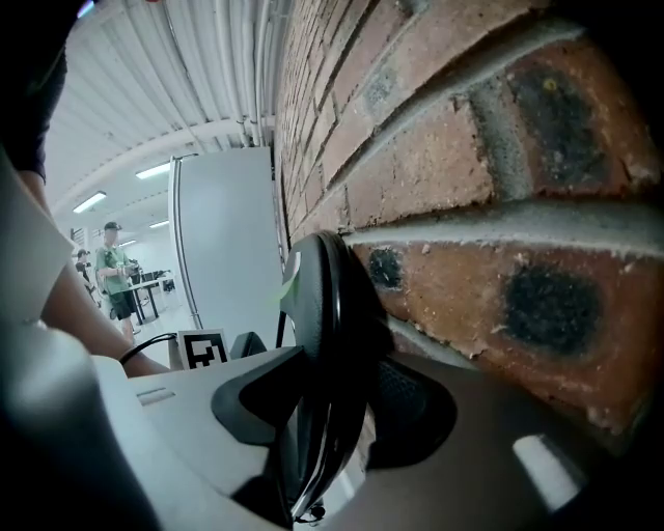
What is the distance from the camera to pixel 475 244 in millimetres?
44

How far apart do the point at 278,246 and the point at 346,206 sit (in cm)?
68.5

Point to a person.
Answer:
(112, 273)

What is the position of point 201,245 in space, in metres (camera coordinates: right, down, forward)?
(-0.629, -0.120, 0.622)

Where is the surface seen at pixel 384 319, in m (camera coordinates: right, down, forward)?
(0.041, 0.039, 0.116)

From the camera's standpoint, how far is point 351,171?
0.391 feet

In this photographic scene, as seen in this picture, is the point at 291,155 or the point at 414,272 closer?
the point at 414,272

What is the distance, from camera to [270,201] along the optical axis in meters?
0.717

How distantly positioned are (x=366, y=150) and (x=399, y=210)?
0.182ft

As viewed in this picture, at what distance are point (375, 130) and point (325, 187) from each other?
0.113m

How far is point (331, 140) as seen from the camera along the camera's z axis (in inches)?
5.57

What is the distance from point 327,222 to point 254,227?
0.648 meters

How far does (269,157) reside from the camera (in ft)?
2.237

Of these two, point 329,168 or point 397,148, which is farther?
point 329,168

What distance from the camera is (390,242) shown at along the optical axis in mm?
90

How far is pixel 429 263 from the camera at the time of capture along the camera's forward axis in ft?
0.215

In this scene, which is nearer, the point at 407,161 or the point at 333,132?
the point at 407,161

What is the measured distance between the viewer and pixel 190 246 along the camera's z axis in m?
0.601

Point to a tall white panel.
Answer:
[223, 240]
